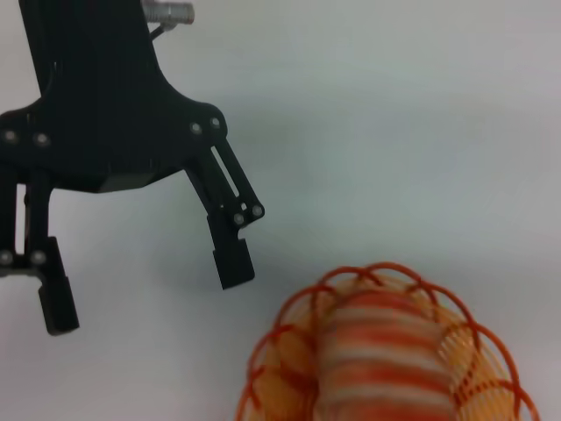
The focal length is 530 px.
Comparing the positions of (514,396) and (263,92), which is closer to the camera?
(514,396)

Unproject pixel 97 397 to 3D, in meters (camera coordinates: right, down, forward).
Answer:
(-0.098, 0.096, 0.277)

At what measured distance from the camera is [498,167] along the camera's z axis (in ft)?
1.180

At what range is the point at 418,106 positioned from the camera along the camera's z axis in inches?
15.45

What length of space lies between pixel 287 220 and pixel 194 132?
14.7cm

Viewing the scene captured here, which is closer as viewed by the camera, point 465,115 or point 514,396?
point 514,396

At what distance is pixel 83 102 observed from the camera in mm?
174

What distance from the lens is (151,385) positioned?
0.920 ft

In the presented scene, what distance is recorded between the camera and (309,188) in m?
0.352

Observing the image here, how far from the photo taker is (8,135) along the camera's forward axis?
0.160m

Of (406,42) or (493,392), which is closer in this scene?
(493,392)

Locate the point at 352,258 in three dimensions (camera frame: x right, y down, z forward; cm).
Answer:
(4.0, 2.8, 32.1)

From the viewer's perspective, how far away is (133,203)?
1.133ft

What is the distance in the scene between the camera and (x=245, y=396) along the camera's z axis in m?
0.272

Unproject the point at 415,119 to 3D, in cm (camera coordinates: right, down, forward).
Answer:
(9.4, -6.7, 38.5)

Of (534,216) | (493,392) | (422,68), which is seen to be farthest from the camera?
(422,68)

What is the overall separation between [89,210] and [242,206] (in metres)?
0.163

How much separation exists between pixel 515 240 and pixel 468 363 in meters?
0.090

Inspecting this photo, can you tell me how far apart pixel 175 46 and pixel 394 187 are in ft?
0.706

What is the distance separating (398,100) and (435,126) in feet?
0.116

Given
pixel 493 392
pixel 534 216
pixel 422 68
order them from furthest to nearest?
1. pixel 422 68
2. pixel 534 216
3. pixel 493 392

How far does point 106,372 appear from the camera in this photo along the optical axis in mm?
284

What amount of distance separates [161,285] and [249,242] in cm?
5.8
